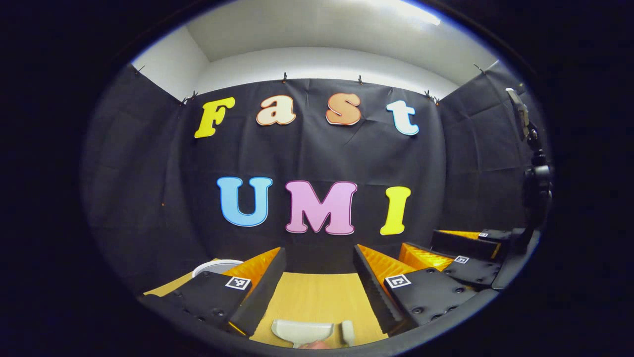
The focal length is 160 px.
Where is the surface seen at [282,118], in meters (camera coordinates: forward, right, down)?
(0.576, -0.139, -0.274)

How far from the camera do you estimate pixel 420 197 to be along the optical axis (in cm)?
58.9

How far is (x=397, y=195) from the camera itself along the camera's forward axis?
1.938ft

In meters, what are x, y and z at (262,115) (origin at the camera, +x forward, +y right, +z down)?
(0.583, -0.229, -0.302)

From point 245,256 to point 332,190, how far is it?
0.534 meters

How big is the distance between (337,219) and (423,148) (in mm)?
525

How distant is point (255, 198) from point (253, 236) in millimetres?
199

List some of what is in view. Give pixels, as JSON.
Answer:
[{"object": "white garbage bin", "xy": [215, 267]}, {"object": "white broom", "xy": [348, 332]}, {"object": "white dustpan", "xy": [302, 331]}, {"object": "wooden desktop", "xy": [312, 300]}]

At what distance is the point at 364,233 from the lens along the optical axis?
58.3cm

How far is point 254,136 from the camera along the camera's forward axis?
57.8 centimetres

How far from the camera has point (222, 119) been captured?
0.586 m

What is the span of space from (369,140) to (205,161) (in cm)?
71.3

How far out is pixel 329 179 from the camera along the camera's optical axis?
1.892 feet

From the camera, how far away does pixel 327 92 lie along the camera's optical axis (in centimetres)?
58.1

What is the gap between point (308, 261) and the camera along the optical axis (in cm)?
60.2
